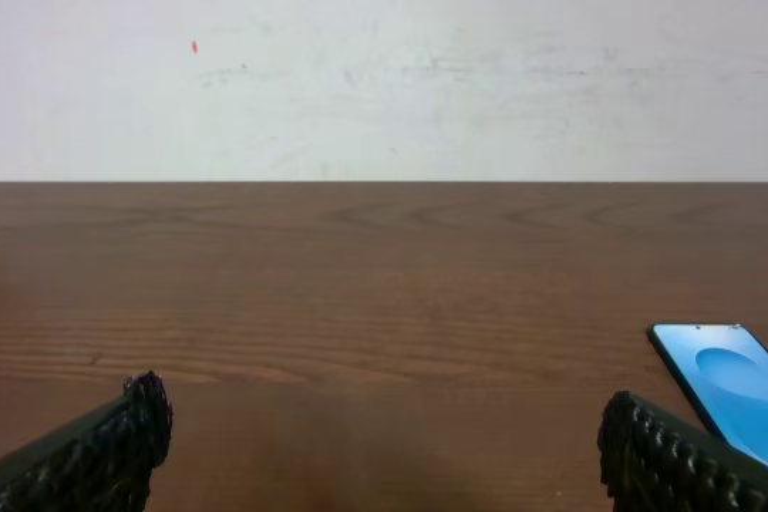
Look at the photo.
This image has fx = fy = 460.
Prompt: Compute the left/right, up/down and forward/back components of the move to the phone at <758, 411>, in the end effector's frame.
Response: right by 23.8 cm; down by 14.4 cm; forward by 14.7 cm

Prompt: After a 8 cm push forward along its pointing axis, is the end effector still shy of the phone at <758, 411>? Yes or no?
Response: yes

